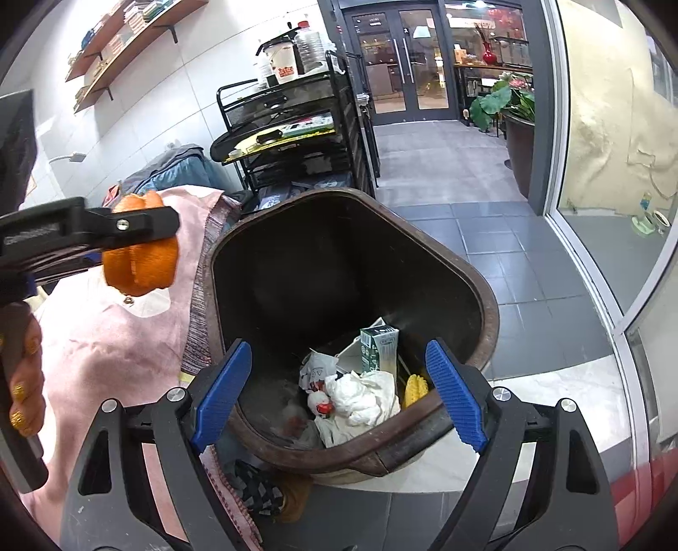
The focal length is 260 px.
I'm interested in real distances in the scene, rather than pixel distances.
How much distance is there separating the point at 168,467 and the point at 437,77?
446.3 centimetres

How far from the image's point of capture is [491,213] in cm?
129.3

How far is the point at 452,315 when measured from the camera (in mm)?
218

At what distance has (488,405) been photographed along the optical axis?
2.65 inches

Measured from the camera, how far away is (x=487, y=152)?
2.157 meters

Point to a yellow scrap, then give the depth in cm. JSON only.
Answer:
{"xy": [415, 388], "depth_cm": 32.9}

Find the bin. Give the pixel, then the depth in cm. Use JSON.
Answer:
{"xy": [487, 305], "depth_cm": 16.2}

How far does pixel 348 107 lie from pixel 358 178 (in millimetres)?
233

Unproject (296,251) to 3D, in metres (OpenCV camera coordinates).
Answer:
(-0.062, -0.032, 0.369)

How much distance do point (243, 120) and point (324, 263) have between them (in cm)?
57.7

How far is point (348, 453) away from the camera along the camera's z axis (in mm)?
115

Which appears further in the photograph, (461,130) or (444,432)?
(461,130)

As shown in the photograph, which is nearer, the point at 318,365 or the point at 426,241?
the point at 426,241

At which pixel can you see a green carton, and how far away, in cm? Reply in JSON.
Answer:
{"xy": [377, 348], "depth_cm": 35.8}

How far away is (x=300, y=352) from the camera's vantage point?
47.4 centimetres

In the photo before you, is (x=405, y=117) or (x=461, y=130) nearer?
(x=461, y=130)

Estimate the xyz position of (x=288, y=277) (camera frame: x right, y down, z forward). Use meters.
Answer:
(-0.076, 0.004, 0.384)

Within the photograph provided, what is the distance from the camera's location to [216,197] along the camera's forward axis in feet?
1.464

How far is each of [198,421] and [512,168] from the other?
2.106m

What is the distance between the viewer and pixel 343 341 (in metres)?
0.500
